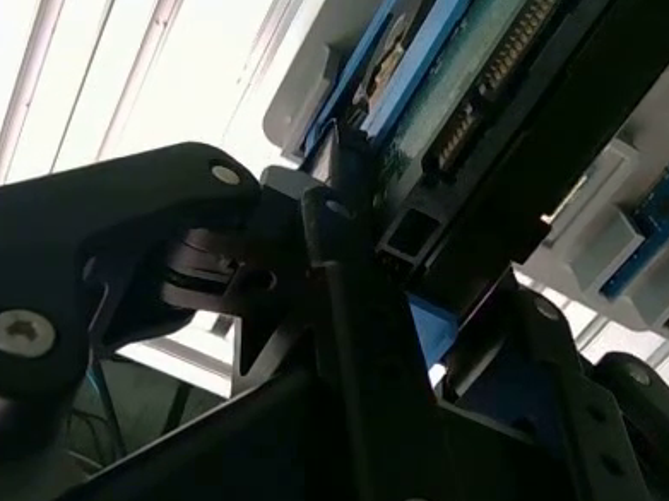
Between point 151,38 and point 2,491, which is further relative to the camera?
point 151,38

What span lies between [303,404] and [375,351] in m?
0.011

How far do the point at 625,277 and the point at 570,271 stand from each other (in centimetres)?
2.7

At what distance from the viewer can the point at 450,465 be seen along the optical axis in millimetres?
74

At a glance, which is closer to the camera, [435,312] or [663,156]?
[435,312]

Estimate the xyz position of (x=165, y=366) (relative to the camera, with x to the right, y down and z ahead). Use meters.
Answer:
(-0.087, 0.060, 0.354)

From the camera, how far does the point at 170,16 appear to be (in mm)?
264

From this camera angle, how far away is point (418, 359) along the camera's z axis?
8.8cm

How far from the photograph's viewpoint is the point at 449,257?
0.113m

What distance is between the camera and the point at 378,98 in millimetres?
168

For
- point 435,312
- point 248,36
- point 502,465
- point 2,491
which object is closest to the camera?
point 2,491

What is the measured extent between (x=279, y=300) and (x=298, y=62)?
0.175 metres

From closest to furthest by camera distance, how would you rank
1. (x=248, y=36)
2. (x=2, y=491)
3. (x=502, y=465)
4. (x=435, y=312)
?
(x=2, y=491), (x=502, y=465), (x=435, y=312), (x=248, y=36)

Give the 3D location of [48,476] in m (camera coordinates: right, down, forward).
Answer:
(-0.028, 0.022, 0.067)

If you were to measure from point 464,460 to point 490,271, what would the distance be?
0.125 ft

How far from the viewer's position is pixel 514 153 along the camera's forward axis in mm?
103

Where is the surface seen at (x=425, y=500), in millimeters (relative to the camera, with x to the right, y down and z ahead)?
(9, 25, 68)

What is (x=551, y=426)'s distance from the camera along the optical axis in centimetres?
9.4

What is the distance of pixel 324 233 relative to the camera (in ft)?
0.351

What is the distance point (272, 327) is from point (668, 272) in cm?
24.1

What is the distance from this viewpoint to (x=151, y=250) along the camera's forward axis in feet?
0.334

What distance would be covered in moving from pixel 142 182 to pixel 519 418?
67 millimetres

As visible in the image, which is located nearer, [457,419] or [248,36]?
[457,419]
